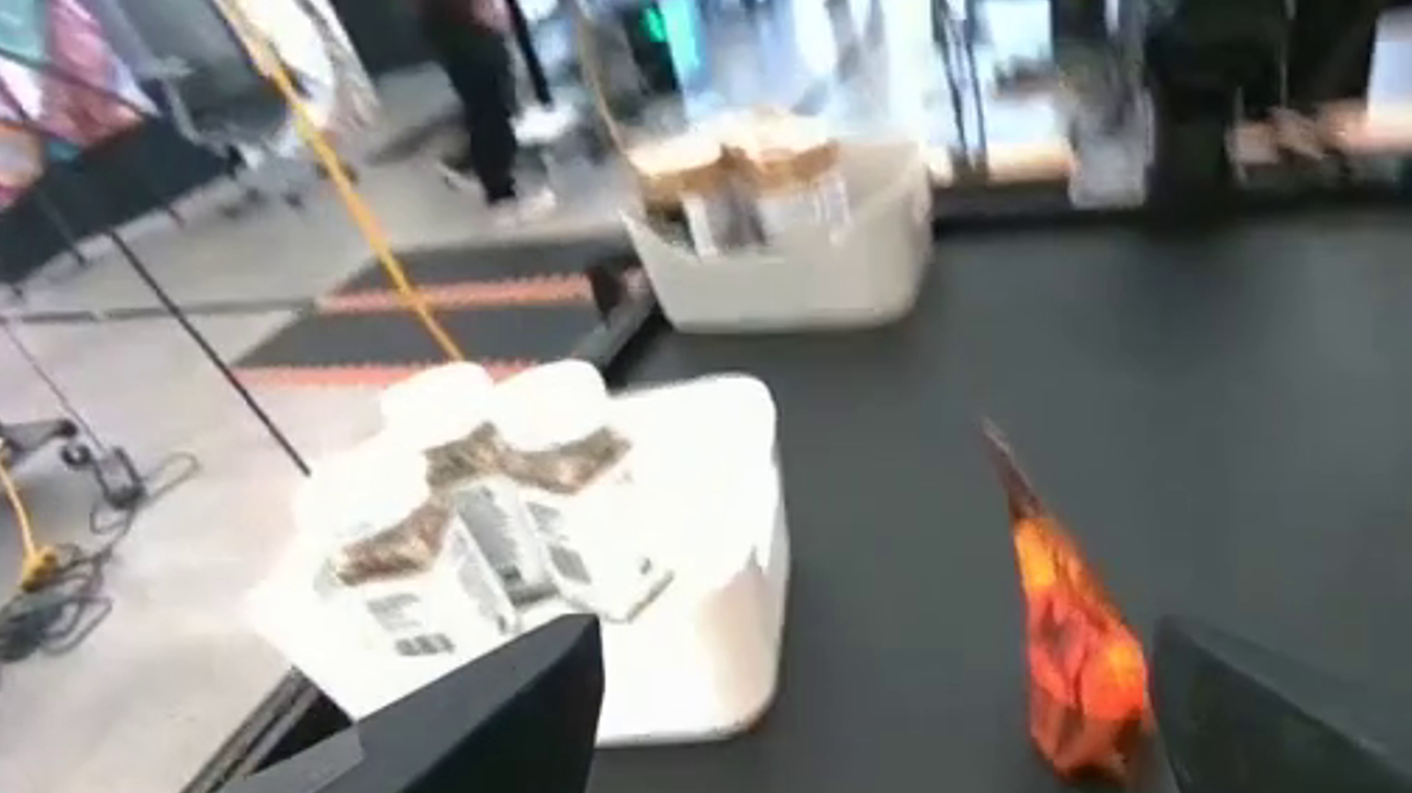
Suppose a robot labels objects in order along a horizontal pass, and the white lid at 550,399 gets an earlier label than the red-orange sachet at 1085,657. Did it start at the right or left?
Left.
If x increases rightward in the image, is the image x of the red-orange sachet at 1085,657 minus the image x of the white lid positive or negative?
Positive.
